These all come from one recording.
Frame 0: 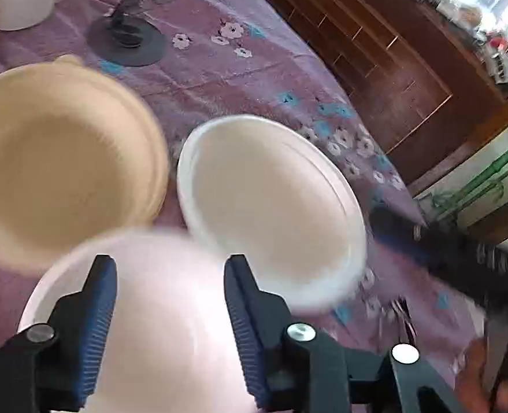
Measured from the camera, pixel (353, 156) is 378 mm away.
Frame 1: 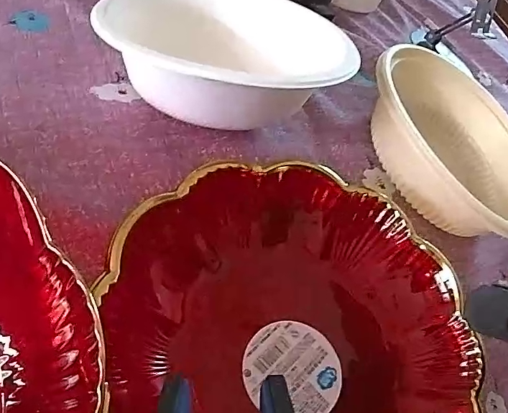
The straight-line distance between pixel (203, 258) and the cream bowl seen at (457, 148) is 235 mm.
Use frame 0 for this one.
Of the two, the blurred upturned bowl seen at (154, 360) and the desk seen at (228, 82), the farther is the desk.
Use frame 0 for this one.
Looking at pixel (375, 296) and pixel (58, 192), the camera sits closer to pixel (58, 192).
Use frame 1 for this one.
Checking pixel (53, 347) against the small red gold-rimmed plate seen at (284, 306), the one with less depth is pixel (53, 347).
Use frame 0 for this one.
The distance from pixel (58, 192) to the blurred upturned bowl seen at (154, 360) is 129 mm.
